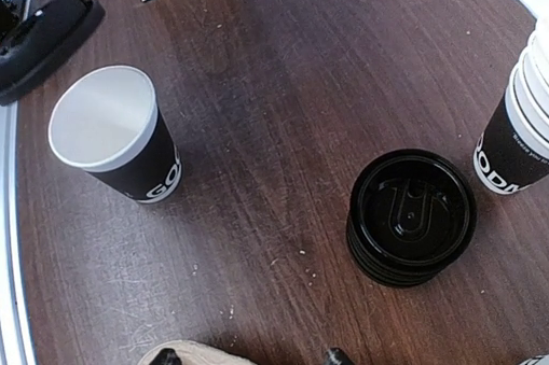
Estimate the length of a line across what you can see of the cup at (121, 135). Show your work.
True size ≈ 7.7 cm
Edges: (99, 178), (150, 82)
Size in the image = √((150 - 99)² + (178 - 82)²) = 109 px
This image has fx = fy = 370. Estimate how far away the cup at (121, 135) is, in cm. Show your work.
Distance from the camera = focal length · true size / size in the image = 370 · 7.7 / 109 = 26.1 cm
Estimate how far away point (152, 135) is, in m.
0.251
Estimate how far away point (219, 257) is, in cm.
30.3
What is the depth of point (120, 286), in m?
0.304
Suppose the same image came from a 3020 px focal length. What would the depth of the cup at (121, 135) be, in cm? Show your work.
Distance from the camera = focal length · true size / size in the image = 3020 · 7.7 / 109 = 213.3 cm
